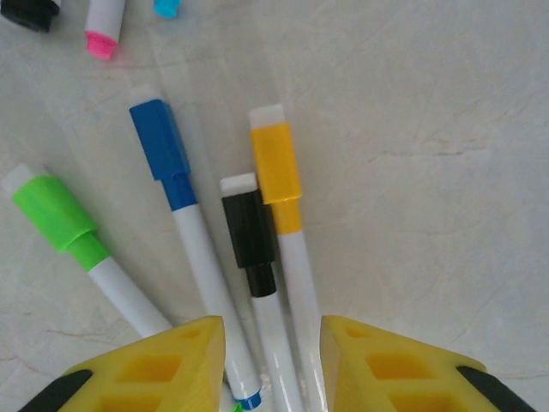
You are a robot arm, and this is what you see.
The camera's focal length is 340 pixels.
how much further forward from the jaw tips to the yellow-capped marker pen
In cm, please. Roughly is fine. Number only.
4
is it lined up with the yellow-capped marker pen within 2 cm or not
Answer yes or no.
No.
